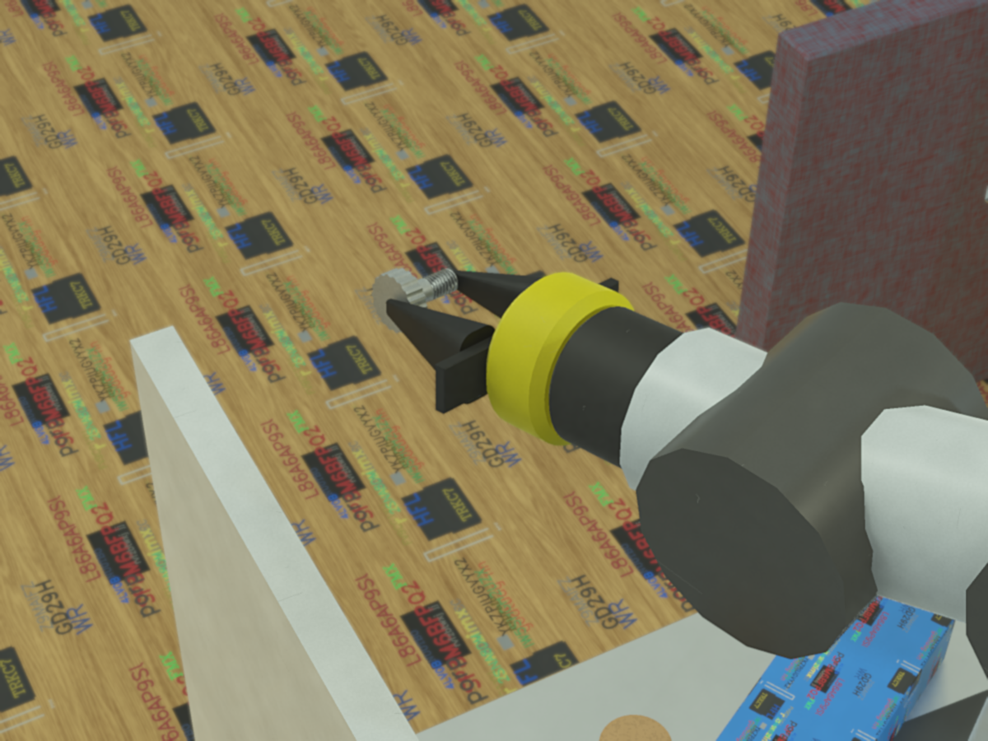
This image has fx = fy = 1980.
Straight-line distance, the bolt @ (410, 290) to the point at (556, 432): ten centimetres.
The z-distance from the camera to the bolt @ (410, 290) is eighty-nine centimetres.
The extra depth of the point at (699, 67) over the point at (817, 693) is two hundred centimetres.
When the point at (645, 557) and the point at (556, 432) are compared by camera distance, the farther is the point at (645, 557).
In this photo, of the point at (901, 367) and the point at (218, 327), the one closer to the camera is the point at (901, 367).
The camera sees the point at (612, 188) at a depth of two hundred ninety-two centimetres.
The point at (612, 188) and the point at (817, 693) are one hundred eighty-five centimetres apart.
